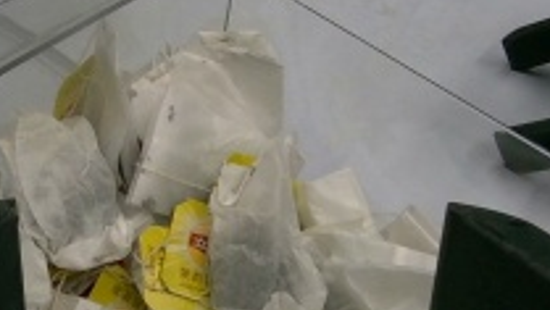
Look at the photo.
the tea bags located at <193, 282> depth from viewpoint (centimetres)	16.7
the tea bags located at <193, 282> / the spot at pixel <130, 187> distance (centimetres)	3.5
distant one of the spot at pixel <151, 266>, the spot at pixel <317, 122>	spot at pixel <317, 122>
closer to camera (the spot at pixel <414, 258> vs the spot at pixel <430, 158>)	spot at pixel <414, 258>
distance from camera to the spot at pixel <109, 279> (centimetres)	16.5
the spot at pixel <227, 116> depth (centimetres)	19.9
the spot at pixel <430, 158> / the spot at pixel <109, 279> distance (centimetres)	10.6
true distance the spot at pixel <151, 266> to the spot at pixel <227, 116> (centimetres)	6.1
